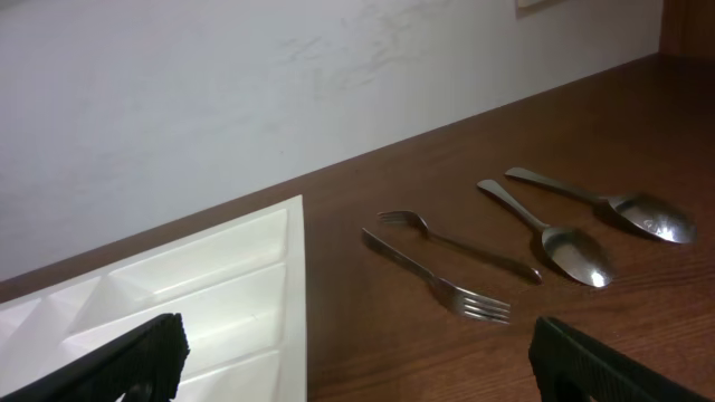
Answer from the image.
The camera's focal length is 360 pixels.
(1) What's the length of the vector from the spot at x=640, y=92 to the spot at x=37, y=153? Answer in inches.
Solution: 35.5 inches
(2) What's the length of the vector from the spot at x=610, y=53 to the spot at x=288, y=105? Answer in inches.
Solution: 20.5 inches
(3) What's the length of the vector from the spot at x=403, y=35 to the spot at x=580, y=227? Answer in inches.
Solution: 14.4 inches
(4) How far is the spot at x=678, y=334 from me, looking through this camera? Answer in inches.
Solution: 8.9 inches
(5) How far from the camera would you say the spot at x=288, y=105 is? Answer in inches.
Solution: 22.4 inches
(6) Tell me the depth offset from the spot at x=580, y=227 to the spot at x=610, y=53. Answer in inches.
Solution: 9.9 inches
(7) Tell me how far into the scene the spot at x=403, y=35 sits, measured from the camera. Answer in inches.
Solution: 21.0 inches
